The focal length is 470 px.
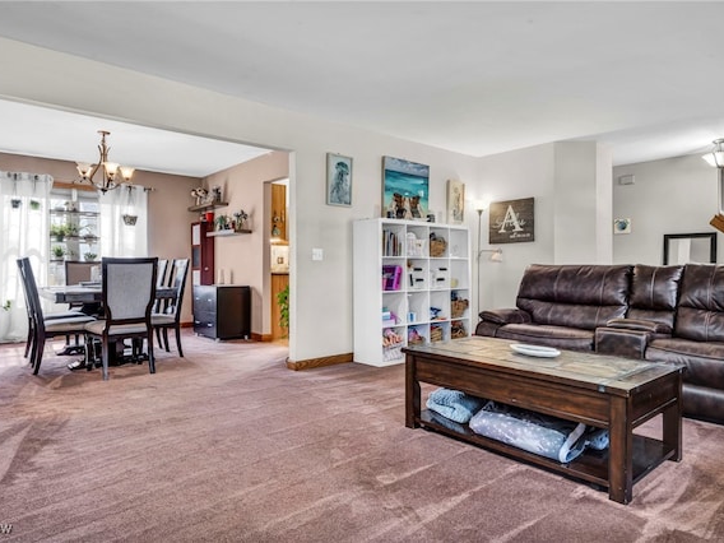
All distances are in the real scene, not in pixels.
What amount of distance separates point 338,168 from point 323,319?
1572 mm

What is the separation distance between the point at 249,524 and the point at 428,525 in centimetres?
69

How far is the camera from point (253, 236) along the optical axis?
6.56 metres

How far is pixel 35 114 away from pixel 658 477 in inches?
232

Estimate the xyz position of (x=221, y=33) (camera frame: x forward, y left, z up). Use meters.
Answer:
(2.99, 0.91, 1.53)

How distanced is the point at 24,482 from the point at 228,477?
0.93 metres

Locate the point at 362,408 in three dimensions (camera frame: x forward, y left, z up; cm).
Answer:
(327, 0, -96)

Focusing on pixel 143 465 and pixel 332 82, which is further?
pixel 332 82

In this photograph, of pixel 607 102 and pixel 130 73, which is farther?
pixel 607 102

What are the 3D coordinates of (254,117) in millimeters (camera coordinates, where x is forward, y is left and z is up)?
(4282, 997, 1417)

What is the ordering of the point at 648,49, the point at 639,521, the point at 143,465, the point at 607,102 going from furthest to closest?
the point at 607,102
the point at 648,49
the point at 143,465
the point at 639,521

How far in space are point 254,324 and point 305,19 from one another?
4.45m

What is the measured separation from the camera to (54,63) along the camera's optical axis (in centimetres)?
321

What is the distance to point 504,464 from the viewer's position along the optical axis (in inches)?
93.0

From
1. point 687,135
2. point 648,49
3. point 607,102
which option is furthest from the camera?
point 687,135

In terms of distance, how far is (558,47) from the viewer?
10.6ft

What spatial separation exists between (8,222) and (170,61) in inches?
176

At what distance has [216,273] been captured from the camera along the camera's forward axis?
738cm

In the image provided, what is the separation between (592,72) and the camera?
12.0 feet

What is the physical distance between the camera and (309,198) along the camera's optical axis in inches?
183

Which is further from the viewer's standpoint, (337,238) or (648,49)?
(337,238)

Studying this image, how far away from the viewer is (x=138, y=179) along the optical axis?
24.0 feet

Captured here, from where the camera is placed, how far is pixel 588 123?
16.3ft
